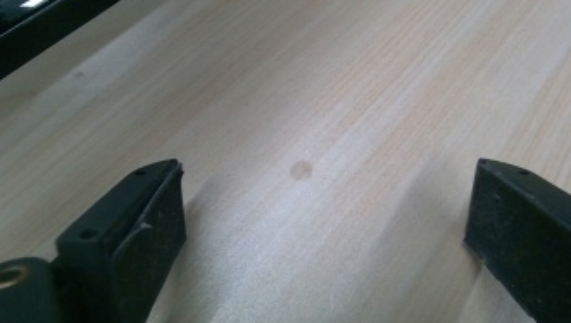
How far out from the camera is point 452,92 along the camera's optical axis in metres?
0.125

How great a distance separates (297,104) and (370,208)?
0.042 metres

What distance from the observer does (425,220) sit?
0.343 ft

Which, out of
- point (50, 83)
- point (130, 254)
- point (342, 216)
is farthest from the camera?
point (50, 83)

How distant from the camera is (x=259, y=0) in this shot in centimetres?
14.7

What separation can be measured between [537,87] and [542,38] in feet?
0.082

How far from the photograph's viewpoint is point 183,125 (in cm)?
12.0

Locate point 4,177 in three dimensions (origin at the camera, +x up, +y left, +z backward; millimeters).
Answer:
(-5, 84, -111)

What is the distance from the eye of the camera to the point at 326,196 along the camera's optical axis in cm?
10.8

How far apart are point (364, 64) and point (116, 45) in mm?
90

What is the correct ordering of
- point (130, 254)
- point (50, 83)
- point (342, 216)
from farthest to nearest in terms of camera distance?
1. point (50, 83)
2. point (342, 216)
3. point (130, 254)

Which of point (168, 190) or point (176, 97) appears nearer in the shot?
point (168, 190)

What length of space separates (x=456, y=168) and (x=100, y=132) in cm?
11.1

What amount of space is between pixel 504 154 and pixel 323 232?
0.204 feet

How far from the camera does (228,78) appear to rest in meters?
0.128

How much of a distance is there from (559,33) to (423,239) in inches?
4.04

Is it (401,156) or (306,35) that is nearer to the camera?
(401,156)

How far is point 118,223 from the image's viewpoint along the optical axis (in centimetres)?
6.4

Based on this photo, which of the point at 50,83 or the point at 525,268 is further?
the point at 50,83

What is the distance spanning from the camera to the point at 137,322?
6.8 centimetres

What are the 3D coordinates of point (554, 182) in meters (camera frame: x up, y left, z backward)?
(-0.006, -0.080, -0.110)

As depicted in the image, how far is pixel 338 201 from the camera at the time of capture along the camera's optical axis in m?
0.108

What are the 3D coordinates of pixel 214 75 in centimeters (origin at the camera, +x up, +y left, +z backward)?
(3.0, 2.4, -12.9)
